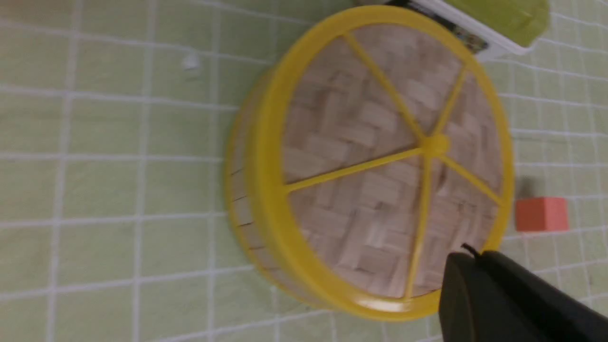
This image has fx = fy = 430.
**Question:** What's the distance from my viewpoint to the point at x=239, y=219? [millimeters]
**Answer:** 302 millimeters.

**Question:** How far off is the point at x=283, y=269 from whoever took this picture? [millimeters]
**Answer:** 271 millimeters.

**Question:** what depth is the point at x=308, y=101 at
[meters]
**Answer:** 0.273 meters.

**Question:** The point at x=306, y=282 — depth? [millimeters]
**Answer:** 256 millimeters.

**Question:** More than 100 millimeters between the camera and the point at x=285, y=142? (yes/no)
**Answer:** Yes.

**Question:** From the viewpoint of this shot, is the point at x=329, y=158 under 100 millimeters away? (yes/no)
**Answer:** No.

